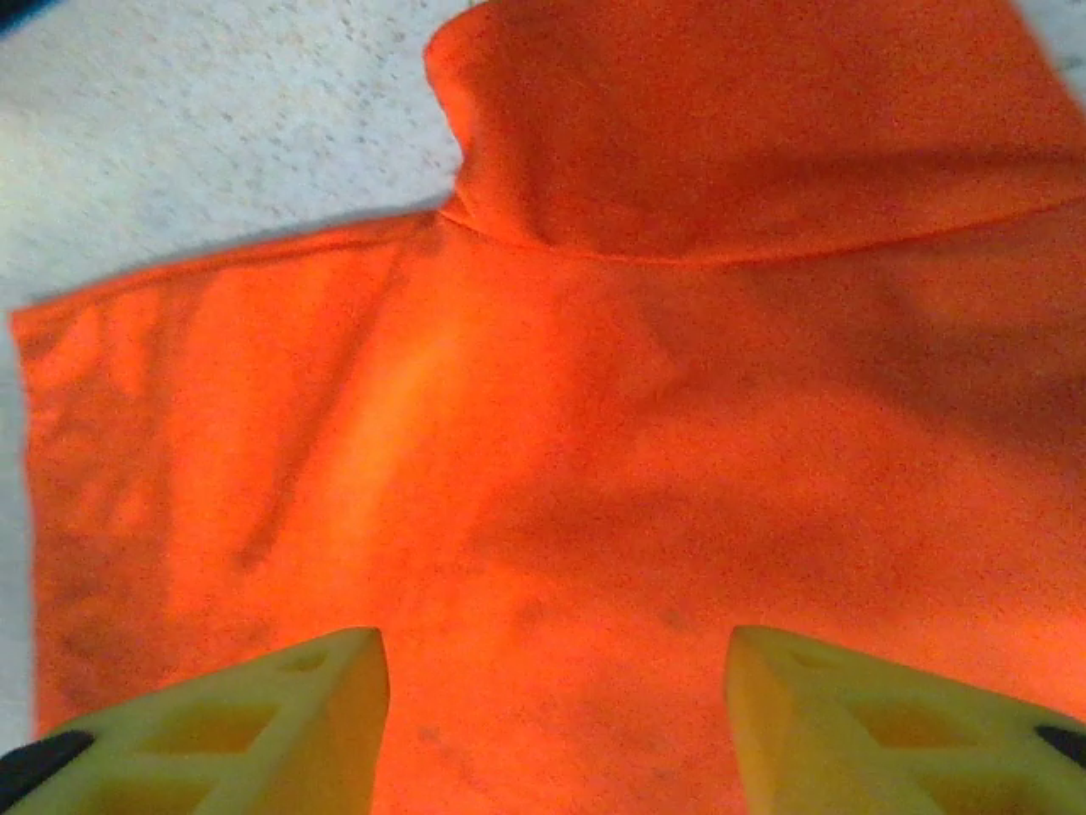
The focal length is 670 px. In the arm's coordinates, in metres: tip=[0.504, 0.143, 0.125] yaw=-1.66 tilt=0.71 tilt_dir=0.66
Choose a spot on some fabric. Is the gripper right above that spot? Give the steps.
Fabric: at (722, 357)
Where the gripper would land: (747, 551)
Offset right in the picture ~ -0.005 m
Offset up in the picture ~ 0.054 m
Picture right, in the arm's axes = (cos(yaw), sin(yaw)) = (cos(-1.66), sin(-1.66)) = (-0.089, -0.996)
Picture up, in the arm's axes = (-sin(yaw), cos(yaw)) = (0.996, -0.089)
Move = offset right * picture right + offset up * picture up = -0.005 * (-0.089, -0.996) + 0.054 * (0.996, -0.089) = (0.054, 0.000) m
New position = tip + move = (0.504, 0.143) + (0.054, 0.000) = (0.558, 0.143) m
Distance to move = sqrt(0.054**2 + 0.000**2) = 0.054 m
Lined up (within 0.02 m)? 0.054 >= 0.02, so no
